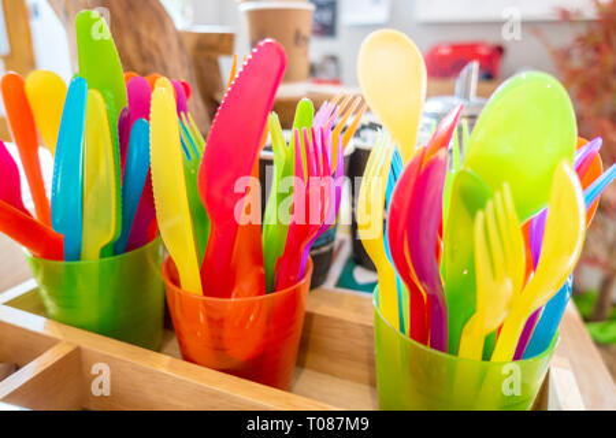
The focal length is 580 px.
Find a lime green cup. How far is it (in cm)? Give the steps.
Position in the image: (451, 377)
Edge pixels: (377, 367), (538, 389)
Span in the image = sqrt((538 - 377)^2 + (389 - 367)^2) = 162 px
Actual span: about 8.0 cm
Depth = focal length * actual span / span in the image = 580 * 8.0 / 162 = 28.6 cm
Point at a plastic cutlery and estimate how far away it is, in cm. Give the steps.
Position in the image: (242, 152)
Edge pixels: (207, 294), (262, 43)
Span in the image = sqrt((262 - 207)^2 + (294 - 43)^2) = 257 px
Actual span: about 12.0 cm
Depth = focal length * actual span / span in the image = 580 * 12.0 / 257 = 27.1 cm
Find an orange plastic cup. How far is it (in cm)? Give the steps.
Position in the image: (240, 330)
Edge pixels: (170, 312), (299, 342)
Span in the image = sqrt((299 - 170)^2 + (342 - 312)^2) = 132 px
Actual span: about 7.5 cm
Depth = focal length * actual span / span in the image = 580 * 7.5 / 132 = 33.0 cm
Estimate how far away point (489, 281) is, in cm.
24.3
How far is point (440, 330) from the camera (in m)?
0.28
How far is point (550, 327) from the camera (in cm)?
29.4
